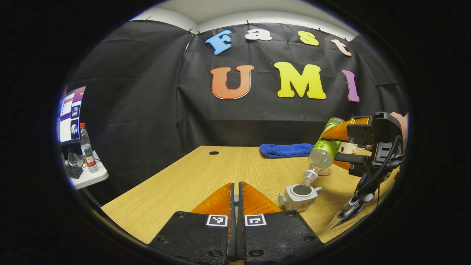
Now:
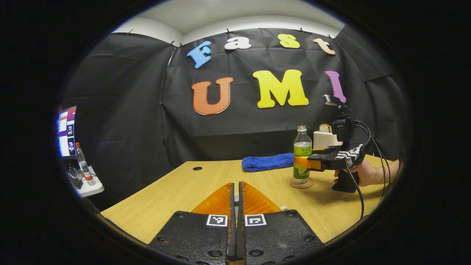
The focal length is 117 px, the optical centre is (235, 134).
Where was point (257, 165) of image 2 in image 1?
[277, 152]
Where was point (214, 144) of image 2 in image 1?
[231, 129]
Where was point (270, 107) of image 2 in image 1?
[290, 97]
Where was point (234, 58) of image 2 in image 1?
[255, 48]
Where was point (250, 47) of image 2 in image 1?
[271, 39]
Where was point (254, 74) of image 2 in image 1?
[275, 64]
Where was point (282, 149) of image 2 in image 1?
[299, 139]
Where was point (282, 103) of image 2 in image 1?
[301, 94]
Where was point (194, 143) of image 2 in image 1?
[209, 127]
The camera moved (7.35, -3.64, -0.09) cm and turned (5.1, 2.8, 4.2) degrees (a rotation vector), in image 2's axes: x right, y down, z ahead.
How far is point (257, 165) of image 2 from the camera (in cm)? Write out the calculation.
In image 1: (277, 152)
Lens distortion: too large to triangulate
Depth by eye ≈ 51.9 cm
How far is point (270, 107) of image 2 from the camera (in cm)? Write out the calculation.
In image 1: (290, 97)
Lens distortion: too large to triangulate
Depth by eye ≈ 67.3 cm
